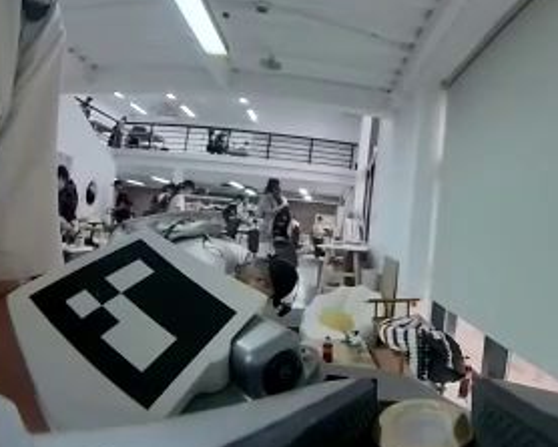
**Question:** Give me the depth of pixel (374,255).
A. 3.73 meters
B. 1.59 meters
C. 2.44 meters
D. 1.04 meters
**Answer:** A

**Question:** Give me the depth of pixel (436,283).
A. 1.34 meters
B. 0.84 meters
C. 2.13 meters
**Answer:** C

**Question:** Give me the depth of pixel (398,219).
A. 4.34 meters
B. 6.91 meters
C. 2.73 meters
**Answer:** C

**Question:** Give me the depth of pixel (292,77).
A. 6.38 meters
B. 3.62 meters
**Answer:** B

